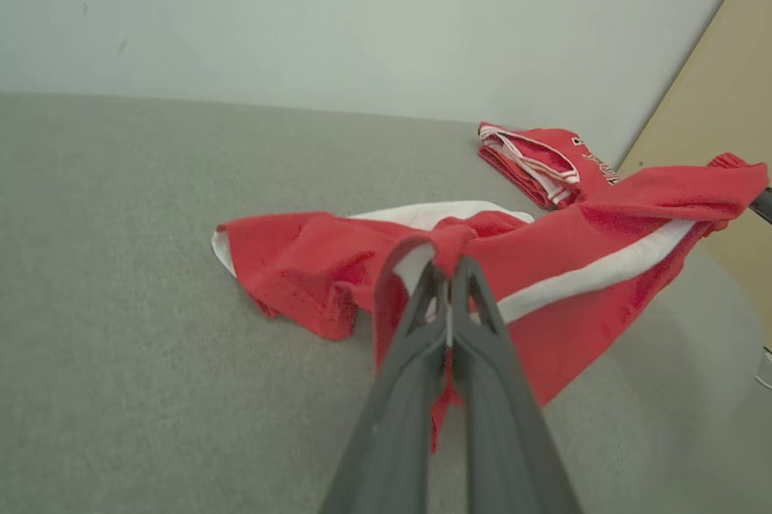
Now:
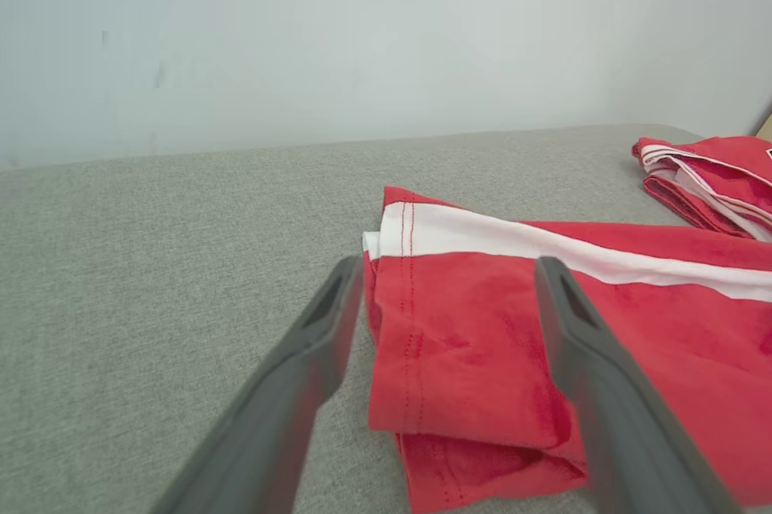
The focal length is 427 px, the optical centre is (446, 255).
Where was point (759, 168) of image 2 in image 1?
[561, 146]
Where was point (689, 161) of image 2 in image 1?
[512, 138]
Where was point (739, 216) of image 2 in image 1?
[534, 171]
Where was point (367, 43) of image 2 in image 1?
[291, 43]
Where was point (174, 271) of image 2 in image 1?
[144, 145]
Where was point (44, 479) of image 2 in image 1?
[71, 212]
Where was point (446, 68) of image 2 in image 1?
[353, 69]
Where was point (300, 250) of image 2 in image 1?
[224, 147]
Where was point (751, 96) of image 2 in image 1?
[617, 123]
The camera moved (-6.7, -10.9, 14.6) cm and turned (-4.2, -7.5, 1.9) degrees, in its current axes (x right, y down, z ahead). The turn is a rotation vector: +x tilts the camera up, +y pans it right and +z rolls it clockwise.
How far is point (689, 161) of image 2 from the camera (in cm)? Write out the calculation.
Same point in image 1: (512, 138)
Lens distortion: small
Corrected for the turn = (512, 138) rotated by (4.2, 7.5, -1.9) degrees = (568, 96)
Disparity in x = 568 - 689 = -121 px
Pixels from centre = 568 - 446 = 122 px
Depth = (focal length · move right - pixels from centre · move ahead) / disparity = (427 · (-6.7) - 122 · 14.6) / (-121) = (-2860.9 - 1781.2) / (-121) = -4642.1 / (-121) = 38.4 cm
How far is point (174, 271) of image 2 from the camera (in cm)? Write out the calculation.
Same point in image 1: (144, 145)
Lens distortion: too large to triangulate
Depth ≈ 19.4 cm
